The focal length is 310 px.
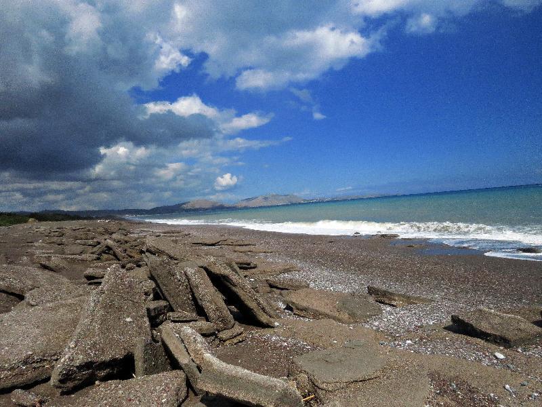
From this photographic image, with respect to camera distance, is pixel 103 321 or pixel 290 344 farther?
pixel 290 344

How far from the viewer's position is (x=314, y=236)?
79.5 feet

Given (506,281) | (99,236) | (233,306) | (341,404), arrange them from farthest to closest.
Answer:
(99,236)
(506,281)
(233,306)
(341,404)

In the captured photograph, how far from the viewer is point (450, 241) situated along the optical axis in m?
18.2

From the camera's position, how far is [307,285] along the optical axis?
30.1 ft

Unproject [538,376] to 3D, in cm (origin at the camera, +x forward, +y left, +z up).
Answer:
(429, -373, -241)

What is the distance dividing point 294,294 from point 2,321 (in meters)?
5.76

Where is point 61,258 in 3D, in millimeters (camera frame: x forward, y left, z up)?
(10805, 7314, -1908)

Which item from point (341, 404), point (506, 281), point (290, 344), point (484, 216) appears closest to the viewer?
point (341, 404)

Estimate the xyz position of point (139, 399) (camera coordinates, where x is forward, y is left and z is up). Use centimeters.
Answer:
(322, 137, -205)

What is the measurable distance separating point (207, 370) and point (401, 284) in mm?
8399

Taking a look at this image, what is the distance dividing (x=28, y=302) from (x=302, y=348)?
487cm

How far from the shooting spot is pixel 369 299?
8016 mm

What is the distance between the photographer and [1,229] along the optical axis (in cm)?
2500

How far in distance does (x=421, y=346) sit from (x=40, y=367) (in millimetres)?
5712

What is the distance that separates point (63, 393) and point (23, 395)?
0.40m

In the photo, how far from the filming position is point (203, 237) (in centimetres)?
2211

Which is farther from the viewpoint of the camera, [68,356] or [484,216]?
[484,216]

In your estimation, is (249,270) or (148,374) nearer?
(148,374)

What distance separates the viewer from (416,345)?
5.45 metres

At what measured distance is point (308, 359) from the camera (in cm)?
435

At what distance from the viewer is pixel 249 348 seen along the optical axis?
16.5 feet

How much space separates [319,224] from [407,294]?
2666cm
